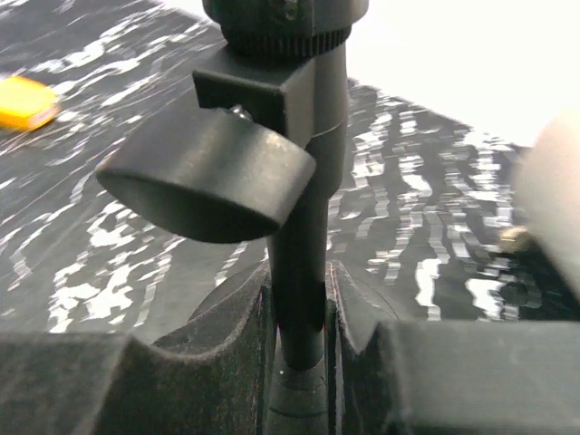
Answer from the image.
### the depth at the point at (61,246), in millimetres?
282 millimeters

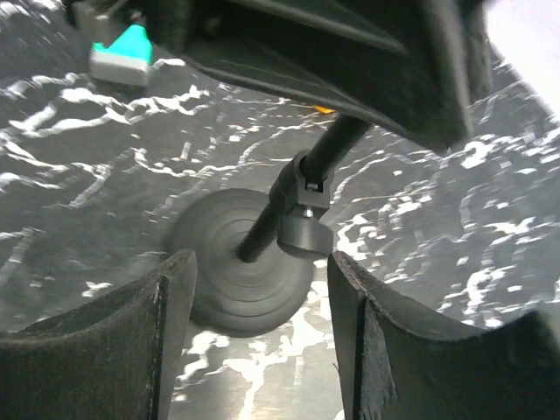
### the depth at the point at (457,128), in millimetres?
100 millimeters

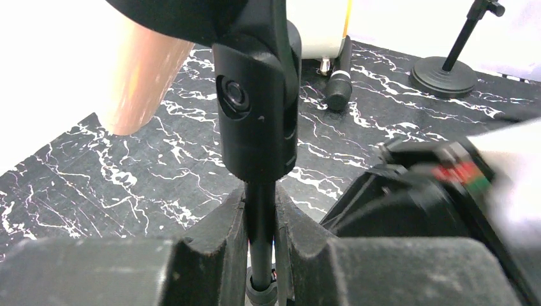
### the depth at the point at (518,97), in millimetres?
483 millimeters

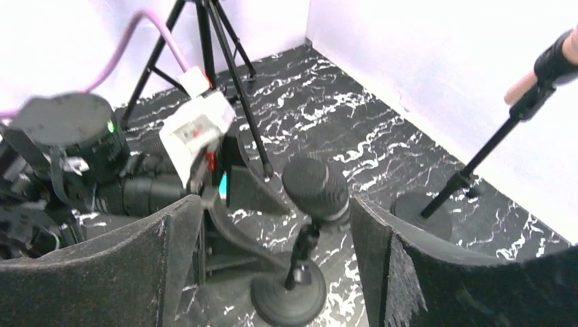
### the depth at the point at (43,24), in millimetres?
492 millimeters

